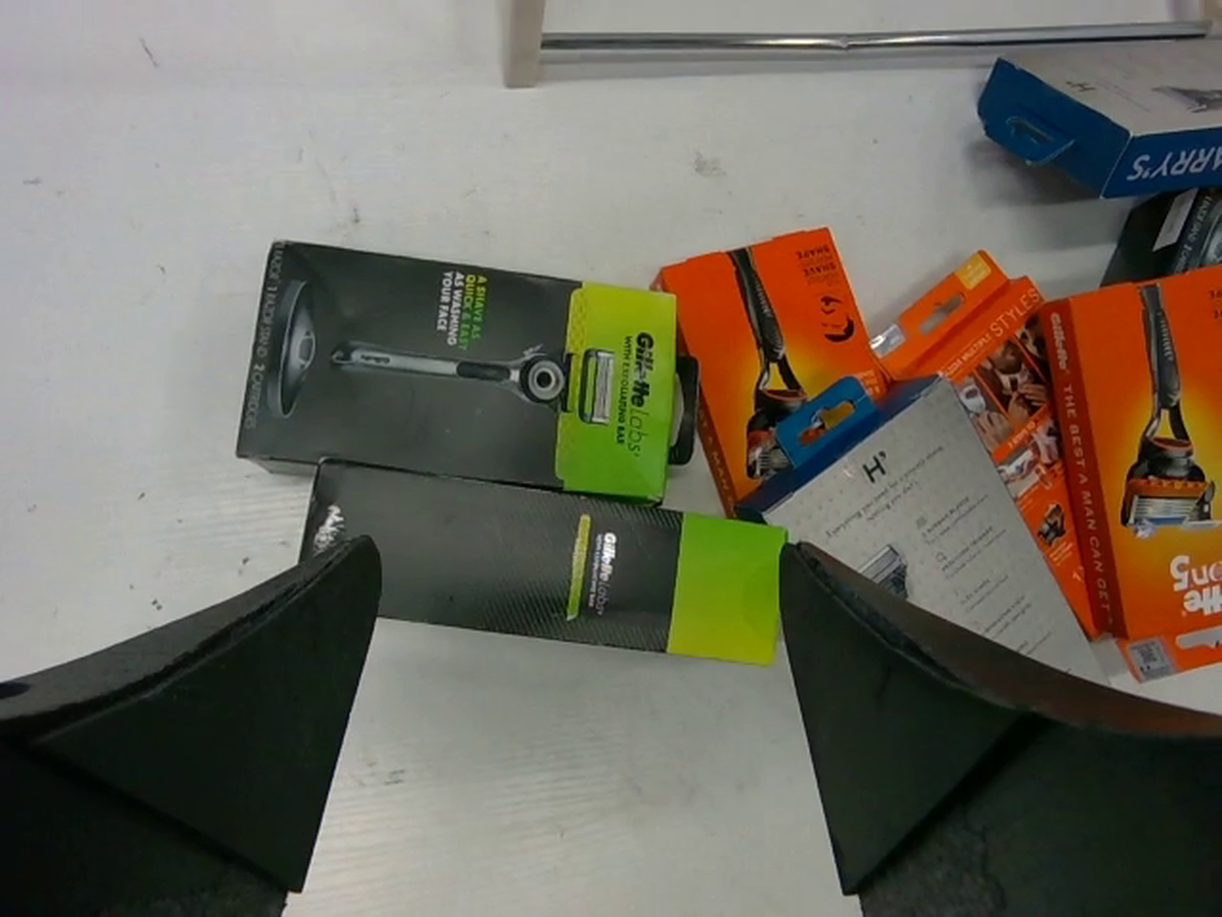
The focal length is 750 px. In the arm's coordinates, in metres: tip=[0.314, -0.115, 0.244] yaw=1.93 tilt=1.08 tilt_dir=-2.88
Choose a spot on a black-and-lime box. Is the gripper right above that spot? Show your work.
Black-and-lime box: pixel (499, 558)
Spot straight below the gripper: (534, 577)
Offset right in the image ~ -0.013 m
Offset up in the image ~ 0.006 m
Image right, in the arm's axes = (cos(yaw), sin(yaw)) = (cos(1.93), sin(1.93)) = (-0.352, 0.936)
Image up, in the arm's axes = (-sin(yaw), cos(yaw)) = (-0.936, -0.352)
Move = offset right * image right + offset up * image up = -0.013 * (-0.352, 0.936) + 0.006 * (-0.936, -0.352) = (-0.001, -0.014) m
Target = tip + move = (0.314, -0.115) + (-0.001, -0.014) = (0.313, -0.129) m
Length of the move = sqrt((-0.001)**2 + (-0.014)**2) = 0.014 m
Lined up (within 0.02 m)? 0.014 < 0.02, so yes
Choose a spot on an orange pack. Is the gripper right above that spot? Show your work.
Orange pack: pixel (770, 319)
Spot straight below the gripper: (534, 577)
Offset right in the image ~ 0.122 m
Offset up in the image ~ 0.136 m
Image right, in the arm's axes = (cos(yaw), sin(yaw)) = (cos(1.93), sin(1.93)) = (-0.352, 0.936)
Image up, in the arm's axes = (-sin(yaw), cos(yaw)) = (-0.936, -0.352)
Move = offset right * image right + offset up * image up = 0.122 * (-0.352, 0.936) + 0.136 * (-0.936, -0.352) = (-0.170, 0.066) m
Target = tip + move = (0.314, -0.115) + (-0.170, 0.066) = (0.144, -0.049) m
Length of the move = sqrt((-0.170)**2 + 0.066**2) = 0.182 m
Lined up (within 0.02 m)? 0.182 >= 0.02, so no
